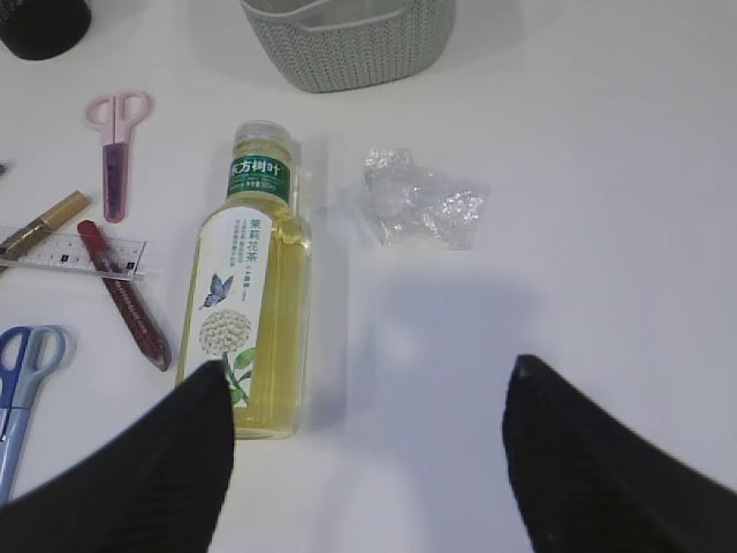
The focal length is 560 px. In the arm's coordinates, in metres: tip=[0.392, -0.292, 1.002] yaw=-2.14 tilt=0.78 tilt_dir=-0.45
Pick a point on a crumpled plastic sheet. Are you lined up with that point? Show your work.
Crumpled plastic sheet: pixel (420, 205)
Spot straight below the gripper: (402, 427)
Error right in the image ≈ 0.018 m
Error up in the image ≈ 0.143 m
Image right, in the arm's axes = (cos(yaw), sin(yaw)) = (cos(-2.14), sin(-2.14)) = (-0.539, -0.842)
Image up, in the arm's axes = (-sin(yaw), cos(yaw)) = (0.842, -0.539)
Move = error right × image right + error up × image up = 0.018 × (-0.539, -0.842) + 0.143 × (0.842, -0.539) = (0.111, -0.092) m
New position = tip + move = (0.392, -0.292) + (0.111, -0.092) = (0.503, -0.384) m
Distance to move = √(0.111² + (-0.092)²) = 0.144 m
Lined up (within 0.02 m)? 0.144 ≥ 0.02, so no
